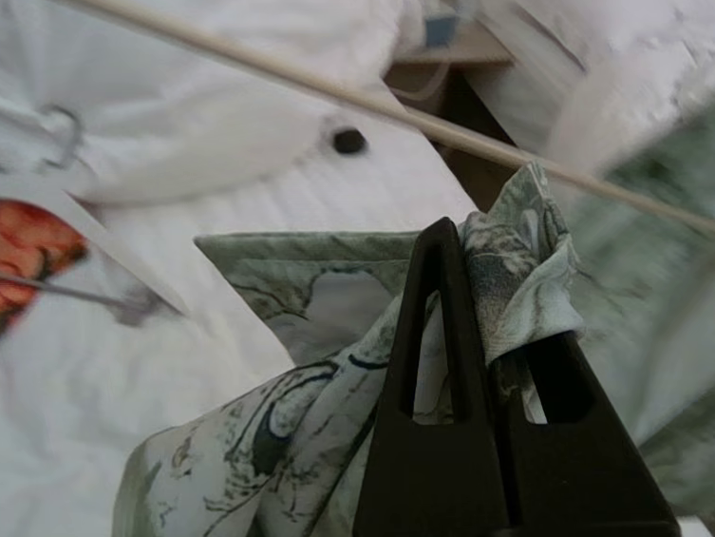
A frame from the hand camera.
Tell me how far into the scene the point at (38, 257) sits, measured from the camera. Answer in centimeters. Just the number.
80.6
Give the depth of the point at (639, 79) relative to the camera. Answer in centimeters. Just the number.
130.0
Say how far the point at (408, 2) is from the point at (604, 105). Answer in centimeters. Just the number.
48.4
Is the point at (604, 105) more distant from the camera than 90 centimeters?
yes
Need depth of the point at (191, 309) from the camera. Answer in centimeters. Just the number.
80.0
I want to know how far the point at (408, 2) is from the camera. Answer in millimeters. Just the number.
1172
